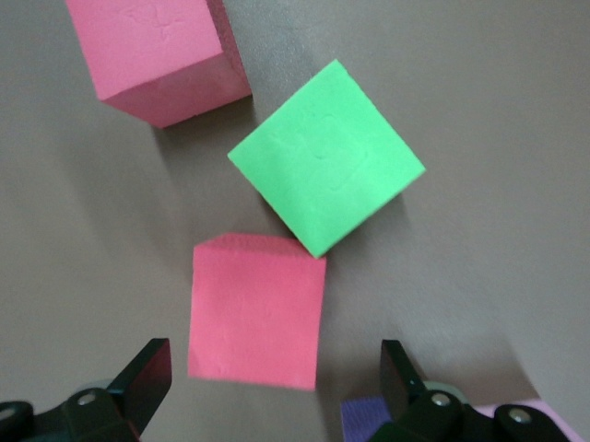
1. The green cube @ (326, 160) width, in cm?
5.9
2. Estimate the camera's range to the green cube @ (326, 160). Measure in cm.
15.1
